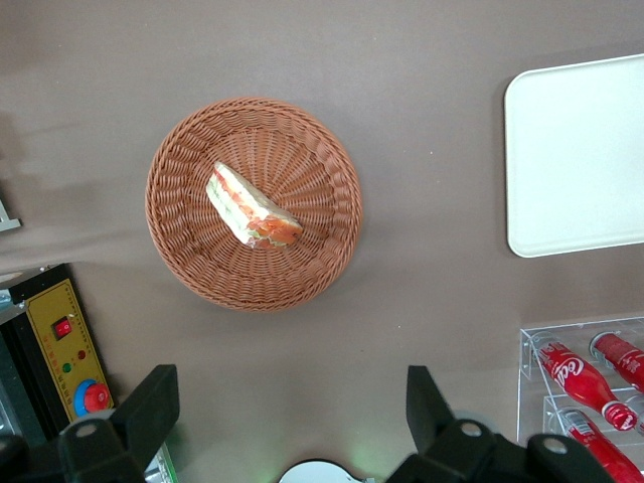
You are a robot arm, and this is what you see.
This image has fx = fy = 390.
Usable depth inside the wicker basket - 41 mm
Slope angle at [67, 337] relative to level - 88 deg
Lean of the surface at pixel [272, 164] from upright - 87 deg
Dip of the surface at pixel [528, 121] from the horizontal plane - 1 deg
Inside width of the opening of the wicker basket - 272 mm
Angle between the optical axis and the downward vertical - 14 deg
